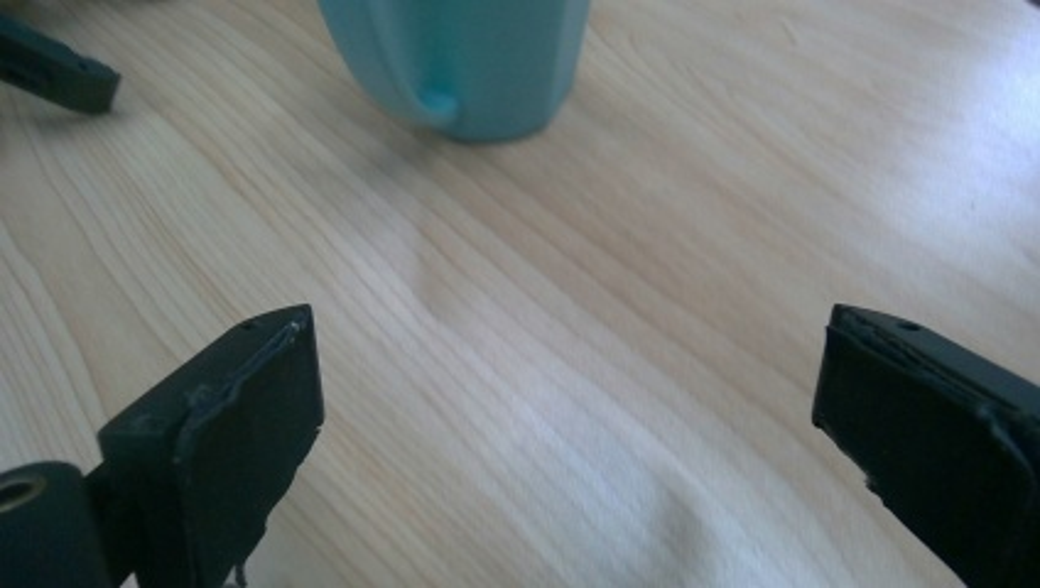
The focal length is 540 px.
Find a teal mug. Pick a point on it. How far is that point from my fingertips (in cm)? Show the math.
Where the fingertips would meet: pixel (561, 324), depth ≈ 11.2 cm
Teal mug: pixel (464, 64), depth ≈ 18.0 cm
Ahead = object depth − fingertip depth = 18.0 − 11.2 = 6.8 cm
Right of the fingertips ≈ -2.7 cm
Down from the fingertips ≈ -8.4 cm
Straight-line distance = √(ahead² + right² + down²) = √(6.8² + (-2.7)² + (-8.4)²) = 11.1 cm
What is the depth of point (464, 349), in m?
0.16
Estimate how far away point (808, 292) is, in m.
0.17
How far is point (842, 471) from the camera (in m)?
0.14
